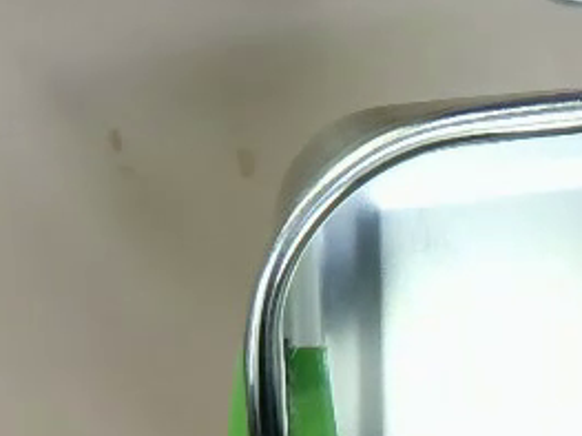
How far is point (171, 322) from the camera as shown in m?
0.369

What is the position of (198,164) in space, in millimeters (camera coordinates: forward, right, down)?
(357, -41, -24)

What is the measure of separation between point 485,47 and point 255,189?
0.125m

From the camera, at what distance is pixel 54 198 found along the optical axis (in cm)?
35.2

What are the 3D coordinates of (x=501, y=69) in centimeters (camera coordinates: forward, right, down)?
(36.3, 9.9, -6.8)

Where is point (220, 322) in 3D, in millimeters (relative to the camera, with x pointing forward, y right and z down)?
(371, -33, 49)

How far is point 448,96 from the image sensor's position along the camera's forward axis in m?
0.361

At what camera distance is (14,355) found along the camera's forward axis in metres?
0.364

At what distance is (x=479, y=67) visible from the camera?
361 millimetres

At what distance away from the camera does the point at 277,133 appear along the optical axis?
1.174ft

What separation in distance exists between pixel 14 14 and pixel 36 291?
0.417 feet

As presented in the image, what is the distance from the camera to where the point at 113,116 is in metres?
0.348

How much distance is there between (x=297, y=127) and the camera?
0.358m

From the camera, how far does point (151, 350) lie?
1.216ft
